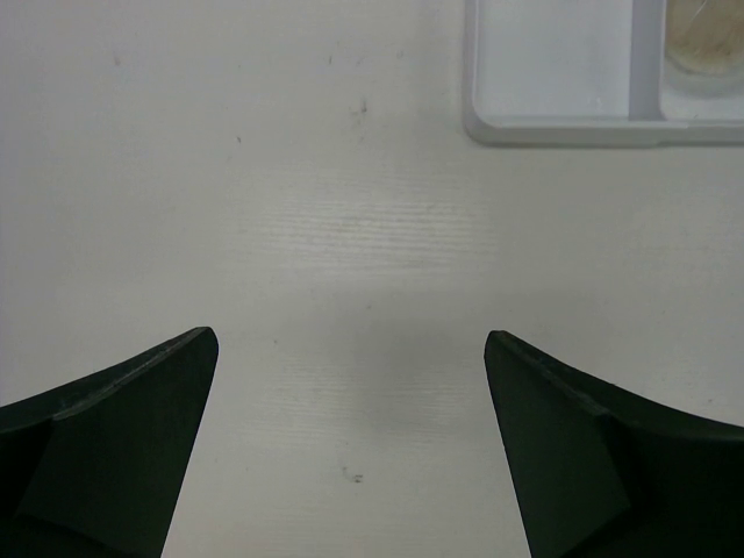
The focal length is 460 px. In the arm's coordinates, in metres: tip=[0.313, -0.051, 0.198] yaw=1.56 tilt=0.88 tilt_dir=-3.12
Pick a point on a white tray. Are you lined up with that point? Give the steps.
White tray: pixel (564, 72)
Going straight down, the gripper lands at: (368, 309)
Error right in the image ≈ 0.138 m
Error up in the image ≈ 0.171 m
Image right, in the arm's axes = (cos(yaw), sin(yaw)) = (cos(1.56), sin(1.56)) = (0.011, 1.000)
Image up, in the arm's axes = (-sin(yaw), cos(yaw)) = (-1.000, 0.011)
Move = error right × image right + error up × image up = 0.138 × (0.011, 1.000) + 0.171 × (-1.000, 0.011) = (-0.169, 0.140) m
New position = tip + move = (0.313, -0.051) + (-0.169, 0.140) = (0.144, 0.089) m
Length of the move = √((-0.169)² + 0.140²) = 0.219 m
Lined up (within 0.02 m)? 0.219 ≥ 0.02, so no
